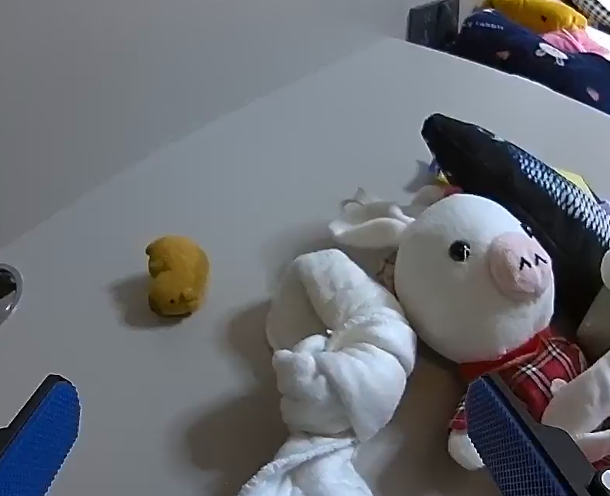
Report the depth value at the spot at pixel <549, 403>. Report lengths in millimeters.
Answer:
The camera is 171 millimeters from the spot at pixel <549, 403>.
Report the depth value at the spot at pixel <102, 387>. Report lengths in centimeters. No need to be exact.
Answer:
I'd say 22 centimeters.
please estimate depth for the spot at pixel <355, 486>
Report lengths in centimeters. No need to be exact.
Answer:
The spot at pixel <355, 486> sits about 17 centimeters away.
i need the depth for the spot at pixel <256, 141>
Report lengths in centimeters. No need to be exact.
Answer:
Close to 40 centimeters.
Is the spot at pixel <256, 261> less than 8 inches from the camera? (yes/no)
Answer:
No.
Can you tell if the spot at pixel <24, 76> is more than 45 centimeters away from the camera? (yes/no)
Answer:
No.
